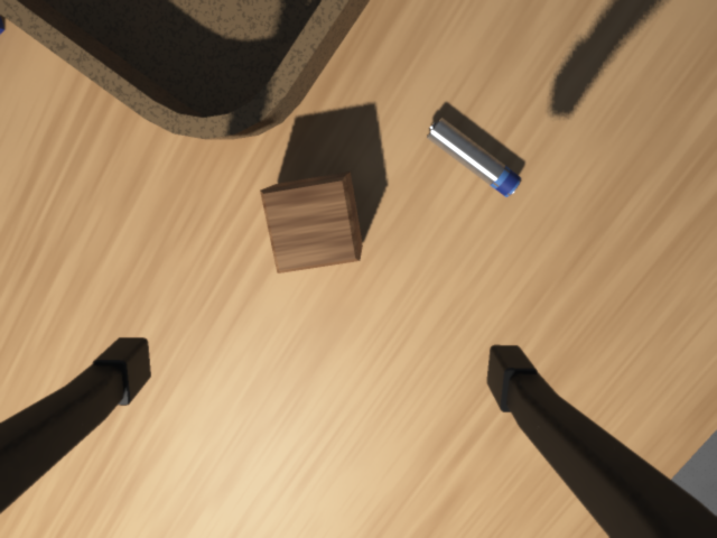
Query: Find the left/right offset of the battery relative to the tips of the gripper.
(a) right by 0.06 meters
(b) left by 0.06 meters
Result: a
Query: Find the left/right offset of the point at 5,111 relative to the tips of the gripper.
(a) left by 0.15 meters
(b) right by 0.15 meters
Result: a
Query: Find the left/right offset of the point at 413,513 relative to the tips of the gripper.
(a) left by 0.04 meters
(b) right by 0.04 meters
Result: b
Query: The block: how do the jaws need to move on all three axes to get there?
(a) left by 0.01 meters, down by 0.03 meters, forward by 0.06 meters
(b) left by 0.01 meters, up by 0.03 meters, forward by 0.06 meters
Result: b
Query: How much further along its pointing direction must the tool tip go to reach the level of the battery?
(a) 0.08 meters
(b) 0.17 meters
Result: a
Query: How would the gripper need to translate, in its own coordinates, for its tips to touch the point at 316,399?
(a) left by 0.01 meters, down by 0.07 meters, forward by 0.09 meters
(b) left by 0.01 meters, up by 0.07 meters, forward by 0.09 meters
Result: a
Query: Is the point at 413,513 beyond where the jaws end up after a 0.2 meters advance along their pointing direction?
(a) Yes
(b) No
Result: b
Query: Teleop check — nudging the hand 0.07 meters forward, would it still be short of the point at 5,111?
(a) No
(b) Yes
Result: b
